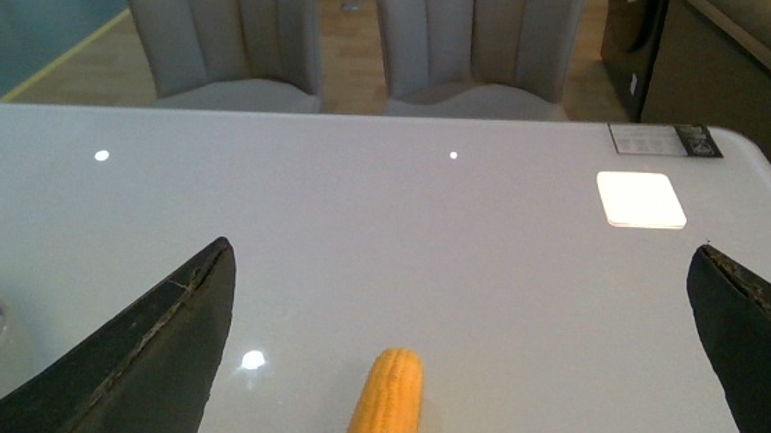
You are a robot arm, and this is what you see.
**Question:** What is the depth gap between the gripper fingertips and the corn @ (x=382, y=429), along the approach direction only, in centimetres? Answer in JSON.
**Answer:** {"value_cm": 13.9}

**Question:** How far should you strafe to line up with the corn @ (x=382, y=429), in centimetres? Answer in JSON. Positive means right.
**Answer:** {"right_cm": -3.0}

